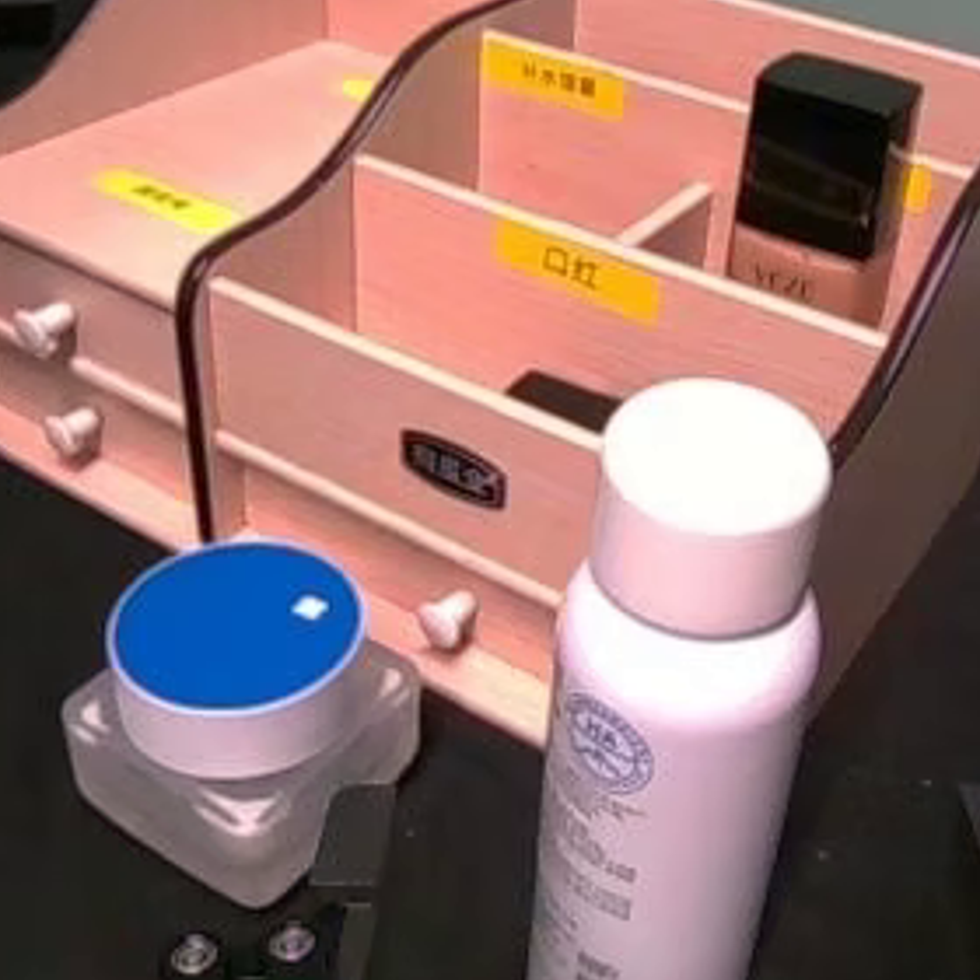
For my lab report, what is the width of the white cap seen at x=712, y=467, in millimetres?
The white cap seen at x=712, y=467: about 32 mm.

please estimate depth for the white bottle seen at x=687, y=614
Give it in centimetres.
20.4 cm, roughly.

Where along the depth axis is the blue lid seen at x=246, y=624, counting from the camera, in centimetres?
Roughly 29.2 cm.

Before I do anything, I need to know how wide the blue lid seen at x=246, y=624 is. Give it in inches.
Around 2.1 in across.

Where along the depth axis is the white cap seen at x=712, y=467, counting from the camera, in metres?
Estimated at 0.204 m.

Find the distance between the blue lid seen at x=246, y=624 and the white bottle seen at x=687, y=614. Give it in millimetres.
Roughly 126 mm.

